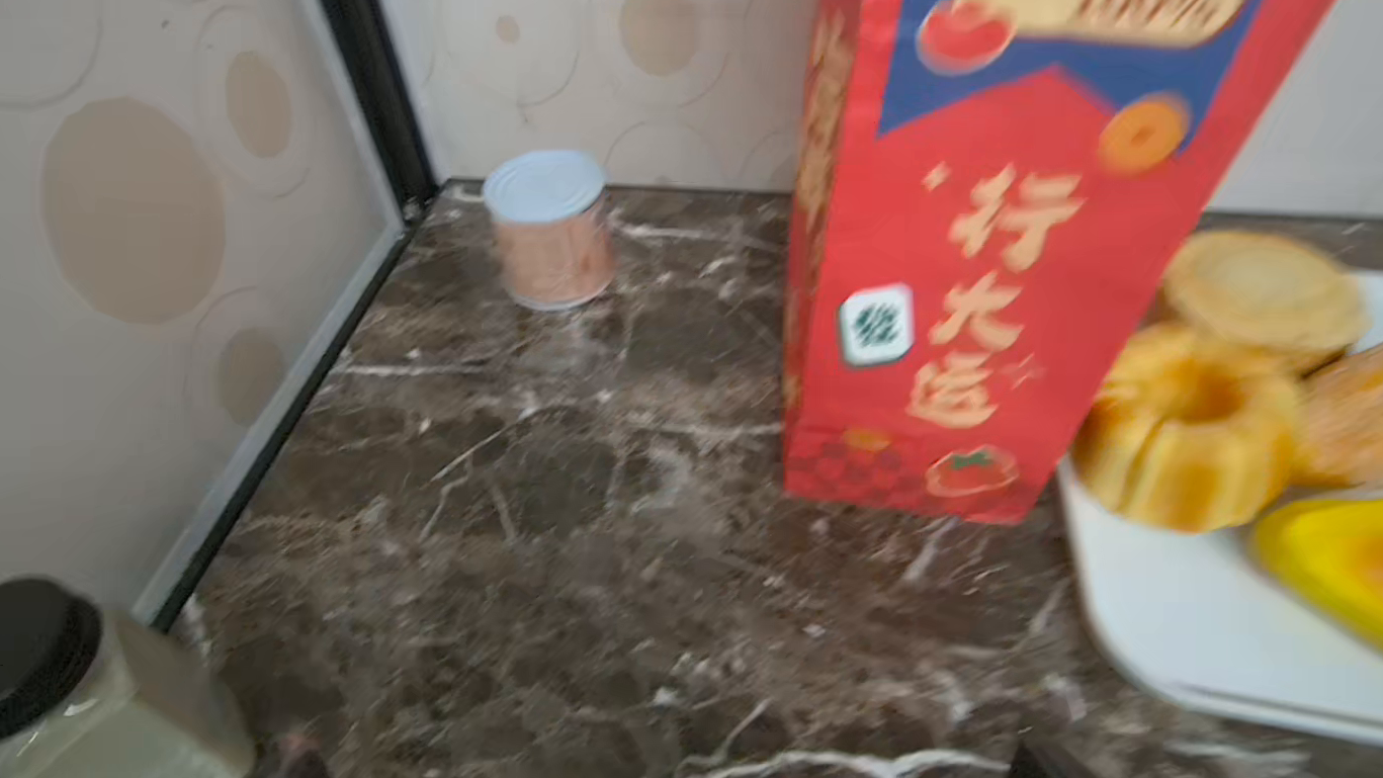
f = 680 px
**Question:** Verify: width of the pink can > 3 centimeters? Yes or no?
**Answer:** Yes

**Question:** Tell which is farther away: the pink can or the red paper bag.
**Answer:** The pink can

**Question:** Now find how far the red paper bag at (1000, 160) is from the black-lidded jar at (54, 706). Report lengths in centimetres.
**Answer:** 32 centimeters

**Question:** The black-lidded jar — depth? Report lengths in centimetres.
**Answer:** 19 centimeters

